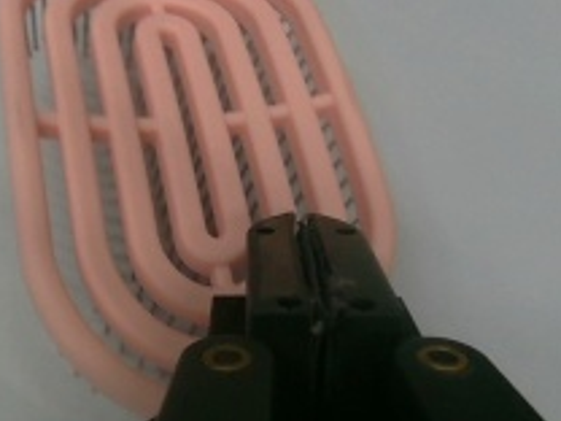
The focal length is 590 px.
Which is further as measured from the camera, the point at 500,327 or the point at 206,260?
the point at 500,327

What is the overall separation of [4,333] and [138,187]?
0.052 meters

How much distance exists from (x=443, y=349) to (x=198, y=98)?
0.251 ft

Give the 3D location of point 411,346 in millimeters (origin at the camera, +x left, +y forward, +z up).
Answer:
(-16, 73, -17)

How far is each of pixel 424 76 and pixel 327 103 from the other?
62 millimetres

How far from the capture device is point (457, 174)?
17.0 cm

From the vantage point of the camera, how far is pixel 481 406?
0.207 feet

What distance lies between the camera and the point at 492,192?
16.9 cm

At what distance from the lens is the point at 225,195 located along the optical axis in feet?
0.367

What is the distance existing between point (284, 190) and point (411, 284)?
0.053m

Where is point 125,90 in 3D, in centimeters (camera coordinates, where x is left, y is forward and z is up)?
(3.2, 11.9, 2.4)

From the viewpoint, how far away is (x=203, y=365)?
0.068 meters

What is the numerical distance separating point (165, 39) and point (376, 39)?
7.6 cm

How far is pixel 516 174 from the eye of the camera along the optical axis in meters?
0.174

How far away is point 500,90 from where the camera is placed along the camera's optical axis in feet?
0.616

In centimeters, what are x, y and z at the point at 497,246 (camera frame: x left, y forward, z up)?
(-5.8, 16.2, -1.0)

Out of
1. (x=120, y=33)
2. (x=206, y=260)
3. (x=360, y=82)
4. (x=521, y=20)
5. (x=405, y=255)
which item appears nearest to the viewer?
(x=206, y=260)

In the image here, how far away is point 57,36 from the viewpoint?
118 millimetres

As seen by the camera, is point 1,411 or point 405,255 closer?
point 1,411

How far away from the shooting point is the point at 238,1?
0.479 feet

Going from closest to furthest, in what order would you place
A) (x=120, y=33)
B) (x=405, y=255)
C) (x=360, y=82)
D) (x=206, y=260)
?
(x=206, y=260), (x=120, y=33), (x=405, y=255), (x=360, y=82)

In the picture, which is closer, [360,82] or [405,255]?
[405,255]

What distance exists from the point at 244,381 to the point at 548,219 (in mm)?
131
